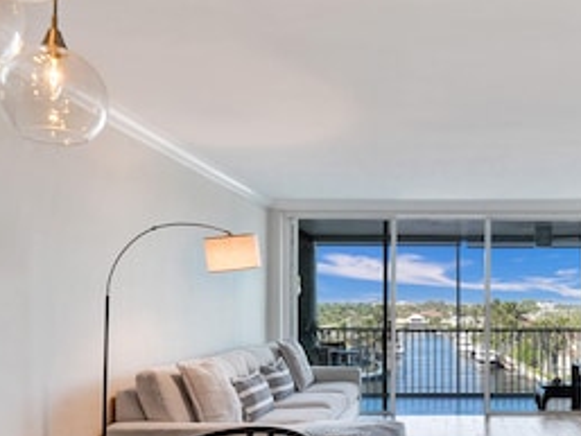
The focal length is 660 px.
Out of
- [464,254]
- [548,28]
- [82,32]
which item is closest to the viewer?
[548,28]

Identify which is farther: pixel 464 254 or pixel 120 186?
pixel 464 254

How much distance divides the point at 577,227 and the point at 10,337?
5.86 m

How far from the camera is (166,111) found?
14.2ft

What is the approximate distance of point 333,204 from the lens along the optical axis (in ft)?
24.5

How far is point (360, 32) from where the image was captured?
2.87m

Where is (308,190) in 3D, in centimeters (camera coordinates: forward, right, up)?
(688, 23, 25)

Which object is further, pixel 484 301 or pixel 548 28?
pixel 484 301

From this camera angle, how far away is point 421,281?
742 centimetres

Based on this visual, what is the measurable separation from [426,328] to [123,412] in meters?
4.37

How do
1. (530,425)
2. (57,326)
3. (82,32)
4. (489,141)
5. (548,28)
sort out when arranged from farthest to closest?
(530,425) > (489,141) > (57,326) > (82,32) > (548,28)

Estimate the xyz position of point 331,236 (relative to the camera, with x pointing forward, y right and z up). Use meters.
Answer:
(7.91, 0.52, -0.23)

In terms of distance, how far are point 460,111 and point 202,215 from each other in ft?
8.79

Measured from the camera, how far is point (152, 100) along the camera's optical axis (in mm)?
4103

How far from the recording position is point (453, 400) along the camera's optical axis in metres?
7.60

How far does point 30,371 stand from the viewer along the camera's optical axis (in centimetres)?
346

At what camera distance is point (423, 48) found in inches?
117

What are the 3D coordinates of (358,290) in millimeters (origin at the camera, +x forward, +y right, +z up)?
(7589, 803, -838)

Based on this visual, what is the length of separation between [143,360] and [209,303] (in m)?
1.29

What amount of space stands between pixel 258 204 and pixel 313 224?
86 centimetres

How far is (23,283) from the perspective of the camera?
349 cm

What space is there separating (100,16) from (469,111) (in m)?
1.96
